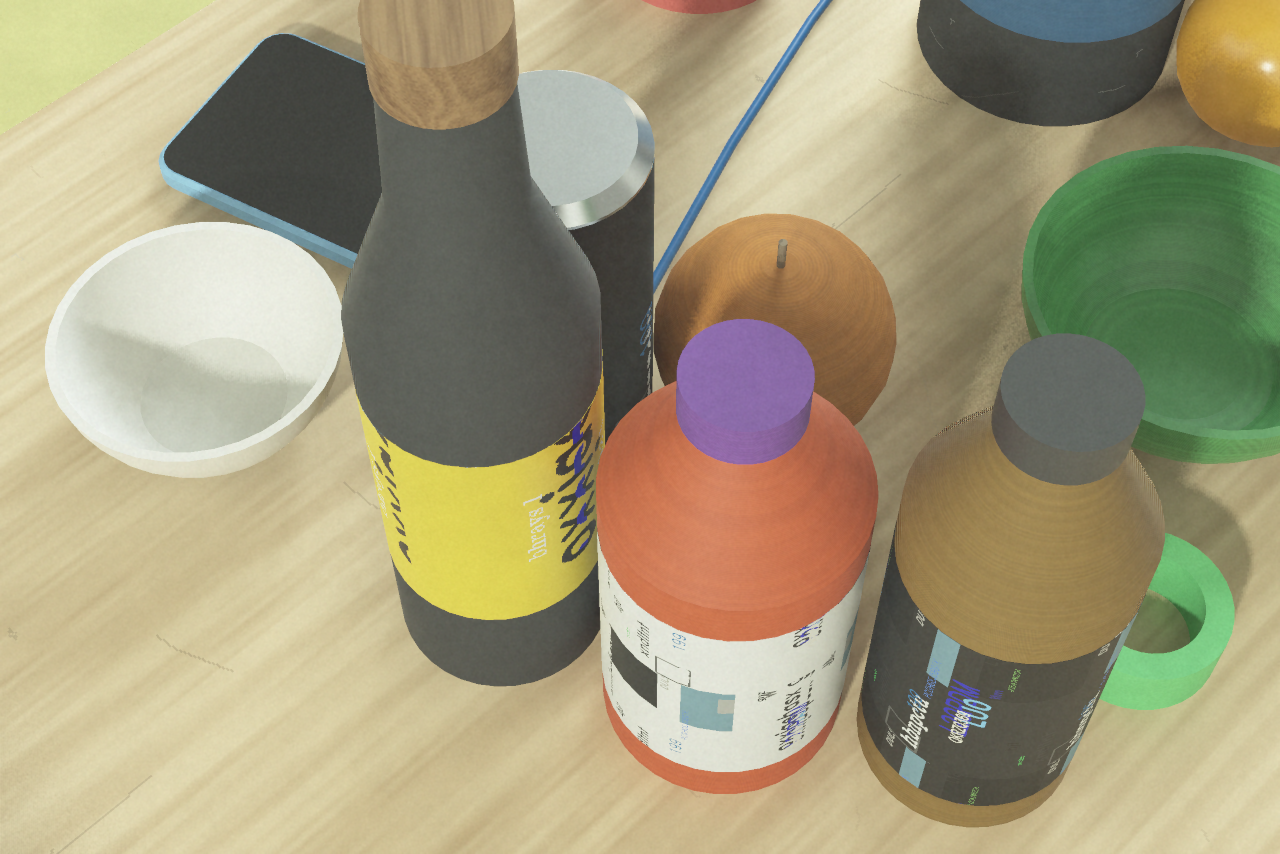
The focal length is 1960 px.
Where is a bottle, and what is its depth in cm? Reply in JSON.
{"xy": [731, 563], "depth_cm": 44.1}
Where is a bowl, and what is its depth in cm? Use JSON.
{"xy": [1172, 291], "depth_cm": 62.2}
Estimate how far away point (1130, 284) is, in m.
0.62
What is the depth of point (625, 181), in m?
0.48
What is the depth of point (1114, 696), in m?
0.54
